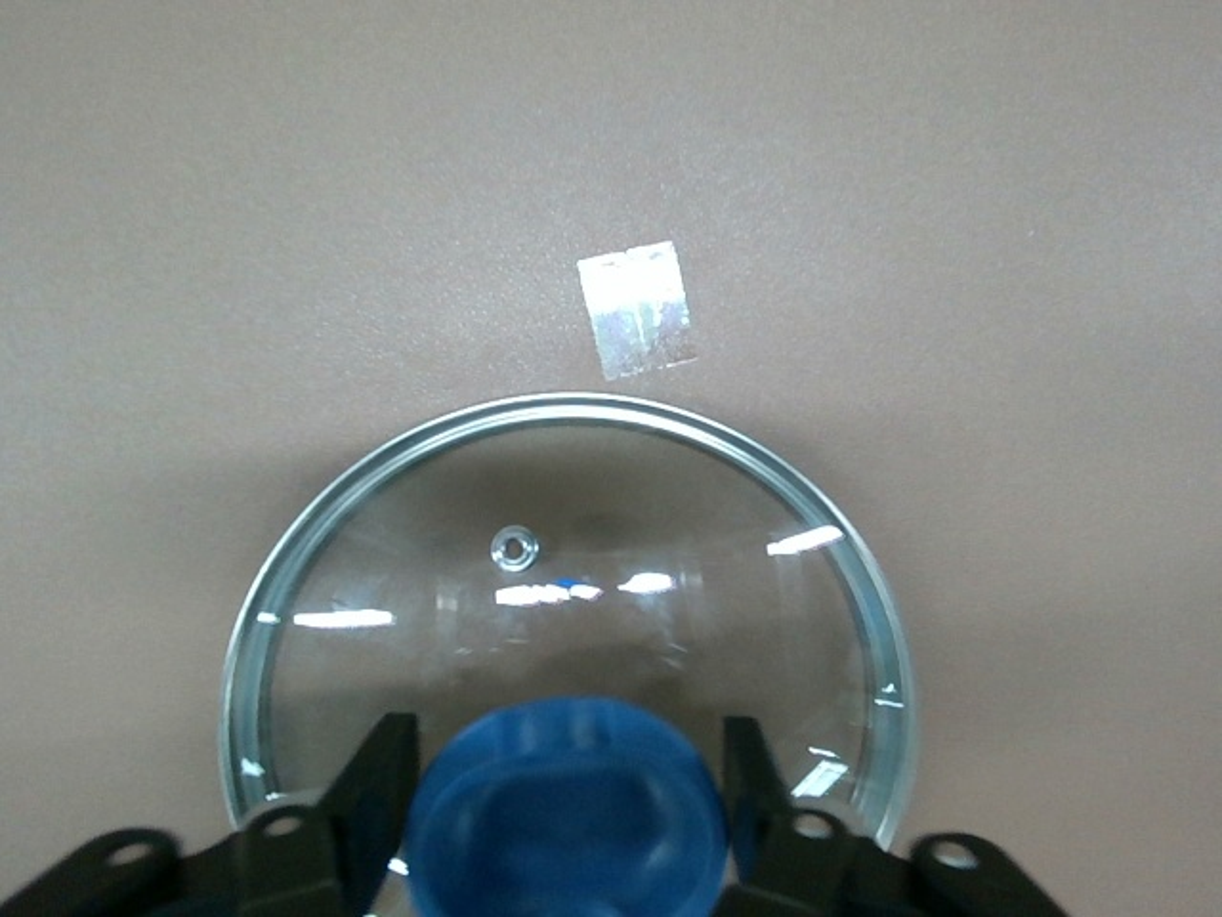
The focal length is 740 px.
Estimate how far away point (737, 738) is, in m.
0.144
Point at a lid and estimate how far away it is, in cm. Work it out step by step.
Pixel: (541, 545)
Edges: (248, 601), (898, 624)
Size in the image = √((898 - 248)² + (624 - 601)²) = 650 px
Real size ≈ 16.2 cm
Distance = focal length · real size / size in the image = 740 · 16.2 / 650 = 18.4 cm
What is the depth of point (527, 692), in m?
0.186
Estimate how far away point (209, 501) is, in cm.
17.9
